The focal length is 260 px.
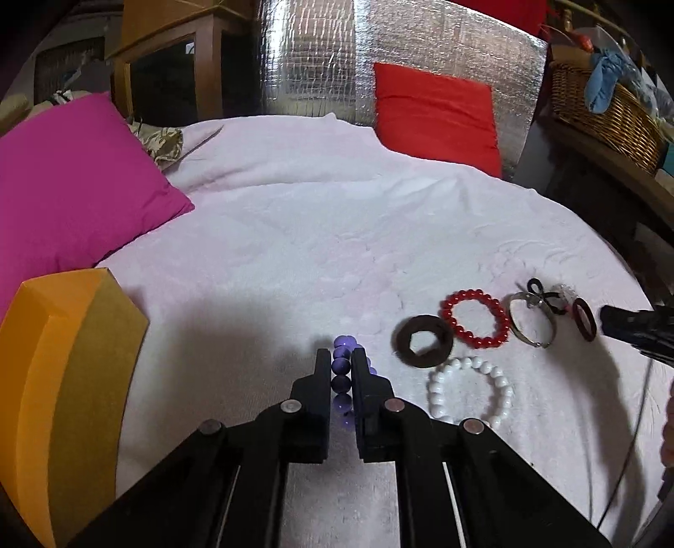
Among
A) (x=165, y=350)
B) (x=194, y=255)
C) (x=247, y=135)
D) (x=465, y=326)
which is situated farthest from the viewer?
(x=247, y=135)

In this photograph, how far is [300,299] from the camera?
0.670ft

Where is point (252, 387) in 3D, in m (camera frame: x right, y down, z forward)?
(-0.053, 0.062, 0.150)

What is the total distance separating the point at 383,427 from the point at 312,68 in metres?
0.951

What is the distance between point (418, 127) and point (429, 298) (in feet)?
1.966

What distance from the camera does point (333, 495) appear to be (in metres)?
0.107

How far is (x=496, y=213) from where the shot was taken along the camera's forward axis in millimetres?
349

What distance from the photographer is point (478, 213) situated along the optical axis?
0.340 meters

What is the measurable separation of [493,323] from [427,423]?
17.2 centimetres

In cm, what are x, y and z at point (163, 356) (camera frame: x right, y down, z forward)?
(-12.9, 4.9, 15.6)

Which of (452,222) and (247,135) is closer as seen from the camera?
(452,222)

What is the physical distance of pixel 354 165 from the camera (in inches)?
16.15

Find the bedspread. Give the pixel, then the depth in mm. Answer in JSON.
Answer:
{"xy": [295, 236], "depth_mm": 264}

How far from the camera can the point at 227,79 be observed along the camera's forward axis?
54.2 centimetres

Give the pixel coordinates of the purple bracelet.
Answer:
(341, 365)

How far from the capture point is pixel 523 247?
0.281 m

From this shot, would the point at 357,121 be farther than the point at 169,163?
Yes

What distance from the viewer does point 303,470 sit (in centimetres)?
11.7

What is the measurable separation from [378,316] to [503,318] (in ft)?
0.379
